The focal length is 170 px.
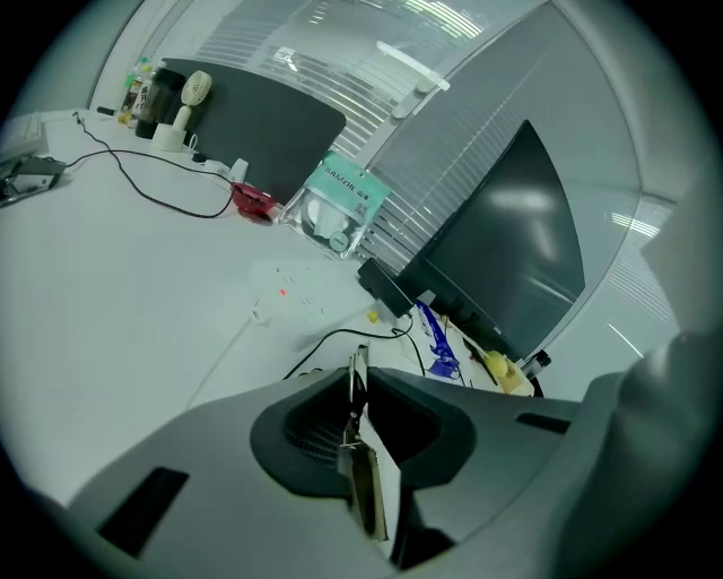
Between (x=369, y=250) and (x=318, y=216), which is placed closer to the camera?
(x=318, y=216)

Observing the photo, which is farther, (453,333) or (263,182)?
(453,333)

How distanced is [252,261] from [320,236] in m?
0.166

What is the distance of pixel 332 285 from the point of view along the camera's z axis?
20.6cm

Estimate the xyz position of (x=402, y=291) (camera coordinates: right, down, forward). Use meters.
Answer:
(0.055, 0.004, 0.221)

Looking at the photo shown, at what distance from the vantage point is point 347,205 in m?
0.333

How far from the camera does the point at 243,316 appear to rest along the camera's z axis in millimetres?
125

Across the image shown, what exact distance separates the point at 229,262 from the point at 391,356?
8.52 inches

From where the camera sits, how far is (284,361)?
0.394 feet

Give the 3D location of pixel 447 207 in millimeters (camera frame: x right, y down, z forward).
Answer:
(219, -203, 382)

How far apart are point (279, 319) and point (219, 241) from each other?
12.7 cm

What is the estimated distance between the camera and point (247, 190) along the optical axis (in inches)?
10.85

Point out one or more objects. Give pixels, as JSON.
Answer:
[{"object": "thin flat metal strip", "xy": [364, 487]}, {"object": "black cable", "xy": [322, 340]}]

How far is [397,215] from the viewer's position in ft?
1.288

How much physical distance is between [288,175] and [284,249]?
200 millimetres

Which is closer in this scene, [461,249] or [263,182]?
[461,249]

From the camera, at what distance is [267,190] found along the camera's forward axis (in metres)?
0.322

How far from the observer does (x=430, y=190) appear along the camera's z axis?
14.36 inches
